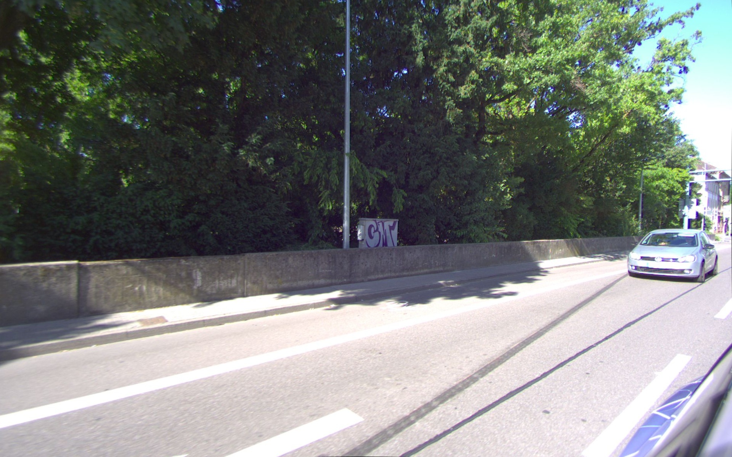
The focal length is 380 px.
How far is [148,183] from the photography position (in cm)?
775

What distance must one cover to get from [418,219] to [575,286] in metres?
4.72

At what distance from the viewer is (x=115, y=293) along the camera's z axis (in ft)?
19.1

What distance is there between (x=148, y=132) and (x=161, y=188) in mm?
1127

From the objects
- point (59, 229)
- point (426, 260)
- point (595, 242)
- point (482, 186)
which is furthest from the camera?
point (595, 242)

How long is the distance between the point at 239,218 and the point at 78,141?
10.6ft

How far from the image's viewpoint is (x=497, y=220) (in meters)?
14.1

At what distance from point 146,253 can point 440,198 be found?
27.8 feet

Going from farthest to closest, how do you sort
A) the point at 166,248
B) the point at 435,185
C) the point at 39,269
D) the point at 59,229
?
1. the point at 435,185
2. the point at 166,248
3. the point at 59,229
4. the point at 39,269

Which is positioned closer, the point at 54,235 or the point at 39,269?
the point at 39,269

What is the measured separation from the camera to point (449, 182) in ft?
37.6

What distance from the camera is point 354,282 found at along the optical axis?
8.74 meters

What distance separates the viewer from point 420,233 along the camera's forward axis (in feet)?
39.5

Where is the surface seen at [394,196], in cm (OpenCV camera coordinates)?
(99, -80, 1141)

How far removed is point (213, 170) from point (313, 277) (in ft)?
9.81

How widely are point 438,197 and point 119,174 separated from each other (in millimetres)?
8718

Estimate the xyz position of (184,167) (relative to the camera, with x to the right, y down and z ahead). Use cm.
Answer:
(-353, -108, 755)

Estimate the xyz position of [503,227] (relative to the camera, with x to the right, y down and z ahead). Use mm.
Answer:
(5840, 136, 15507)

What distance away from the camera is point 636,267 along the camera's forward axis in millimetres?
11259

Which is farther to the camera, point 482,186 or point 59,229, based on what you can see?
point 482,186

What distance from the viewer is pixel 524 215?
50.8ft

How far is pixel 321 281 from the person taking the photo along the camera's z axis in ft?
27.2

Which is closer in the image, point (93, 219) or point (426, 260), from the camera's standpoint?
point (93, 219)
